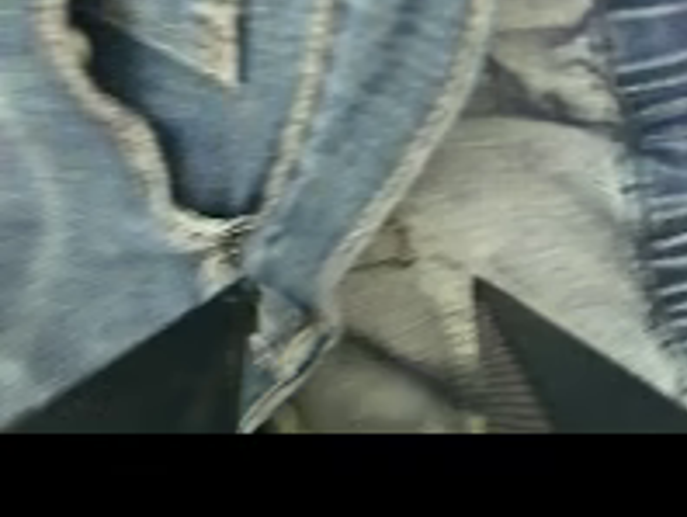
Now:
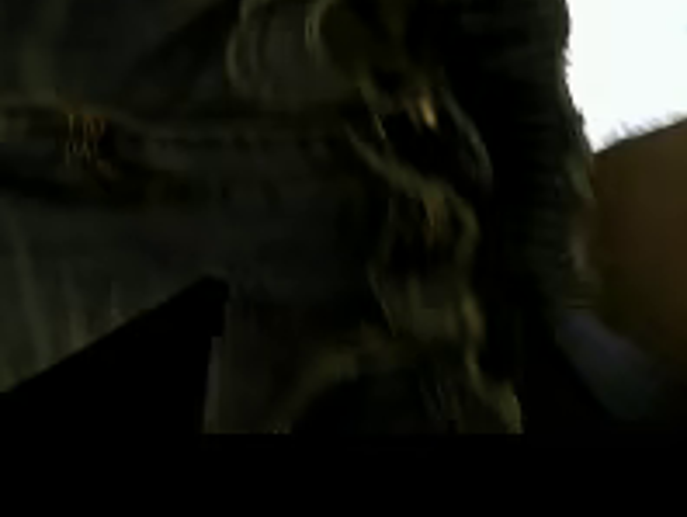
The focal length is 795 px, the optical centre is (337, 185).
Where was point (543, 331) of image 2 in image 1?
on the gripper
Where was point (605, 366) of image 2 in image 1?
on the gripper
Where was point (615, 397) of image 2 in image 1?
on the gripper
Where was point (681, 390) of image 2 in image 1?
on the gripper
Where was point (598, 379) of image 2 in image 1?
on the gripper
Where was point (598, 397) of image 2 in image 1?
on the gripper
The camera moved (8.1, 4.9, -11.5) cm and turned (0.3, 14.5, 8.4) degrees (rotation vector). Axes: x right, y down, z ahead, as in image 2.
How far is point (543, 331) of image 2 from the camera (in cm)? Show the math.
Same point in image 1: it moves with the camera, so can't triangulate
Estimated depth ≈ 16.5 cm
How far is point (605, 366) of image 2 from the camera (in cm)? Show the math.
Same point in image 1: it moves with the camera, so can't triangulate
Estimated depth ≈ 14.3 cm
